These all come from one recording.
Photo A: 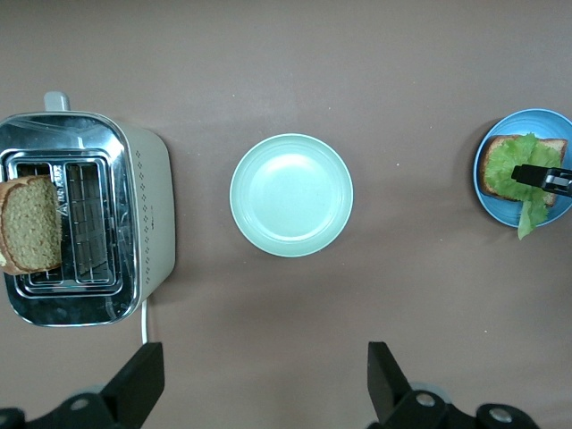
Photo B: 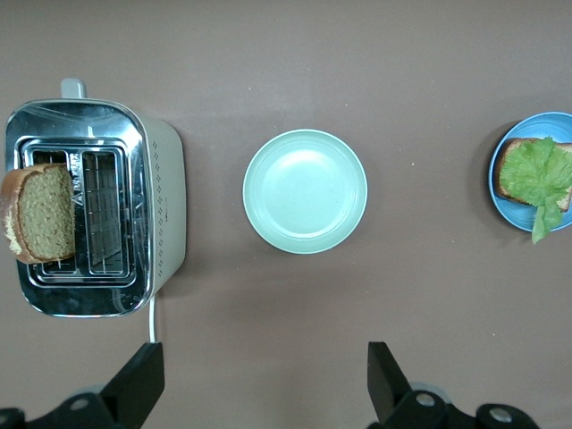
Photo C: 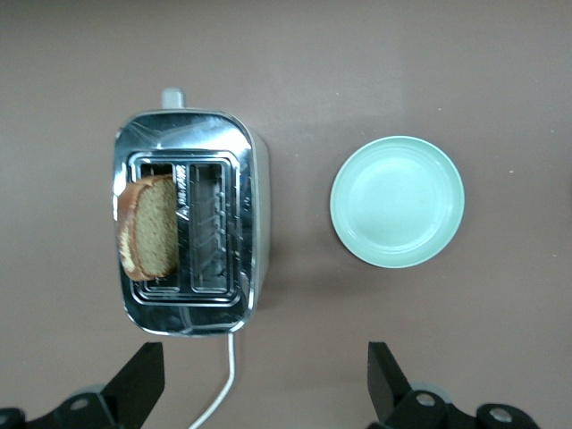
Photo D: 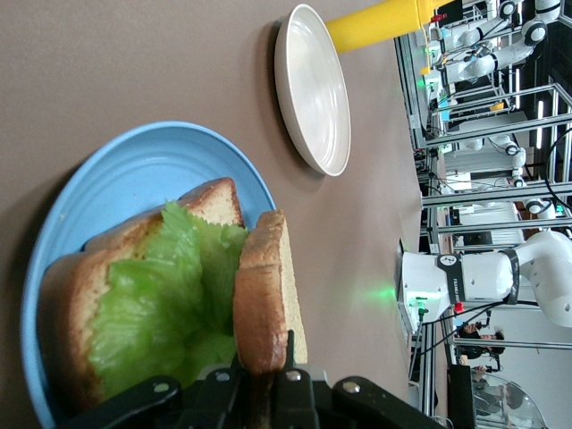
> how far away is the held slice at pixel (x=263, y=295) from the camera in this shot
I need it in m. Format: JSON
{"value_m": 0.131}
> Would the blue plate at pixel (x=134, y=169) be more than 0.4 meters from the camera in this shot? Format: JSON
{"value": false}
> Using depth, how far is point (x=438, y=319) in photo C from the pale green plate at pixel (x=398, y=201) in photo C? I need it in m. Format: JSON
{"value_m": 0.210}
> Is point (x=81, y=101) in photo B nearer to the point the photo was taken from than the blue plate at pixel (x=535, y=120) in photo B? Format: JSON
{"value": true}
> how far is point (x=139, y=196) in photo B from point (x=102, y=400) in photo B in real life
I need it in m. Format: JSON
{"value_m": 0.314}
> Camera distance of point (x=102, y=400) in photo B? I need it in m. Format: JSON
{"value_m": 0.107}
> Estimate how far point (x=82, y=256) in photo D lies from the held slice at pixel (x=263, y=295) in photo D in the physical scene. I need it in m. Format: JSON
{"value_m": 0.089}
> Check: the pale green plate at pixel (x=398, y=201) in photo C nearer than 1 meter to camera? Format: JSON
{"value": true}
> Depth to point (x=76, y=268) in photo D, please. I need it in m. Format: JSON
{"value_m": 0.151}
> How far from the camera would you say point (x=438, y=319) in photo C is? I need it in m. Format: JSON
{"value_m": 0.567}
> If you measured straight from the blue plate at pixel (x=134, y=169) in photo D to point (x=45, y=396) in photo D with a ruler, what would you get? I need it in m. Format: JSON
{"value_m": 0.116}
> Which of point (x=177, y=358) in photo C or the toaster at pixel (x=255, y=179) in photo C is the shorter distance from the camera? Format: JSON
{"value": "toaster at pixel (x=255, y=179) in photo C"}
